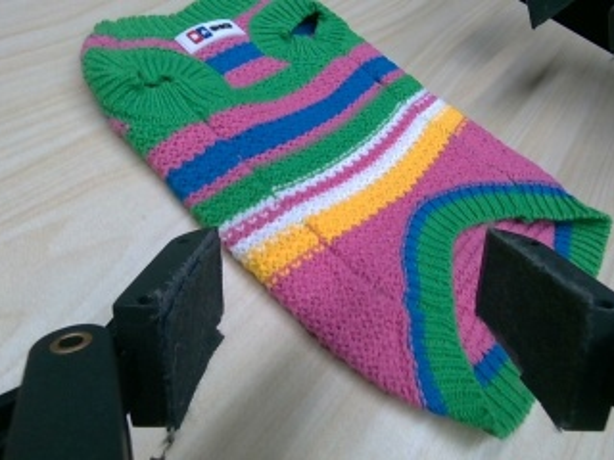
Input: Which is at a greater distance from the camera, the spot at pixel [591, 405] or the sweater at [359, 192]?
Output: The sweater at [359, 192].
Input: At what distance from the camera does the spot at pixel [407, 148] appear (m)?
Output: 0.215 m.
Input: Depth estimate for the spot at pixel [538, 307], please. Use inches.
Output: 3.2 in.
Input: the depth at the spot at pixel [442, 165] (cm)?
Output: 21.3 cm.
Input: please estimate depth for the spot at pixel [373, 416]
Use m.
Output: 0.144 m.
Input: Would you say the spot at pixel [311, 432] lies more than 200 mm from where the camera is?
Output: Nope.
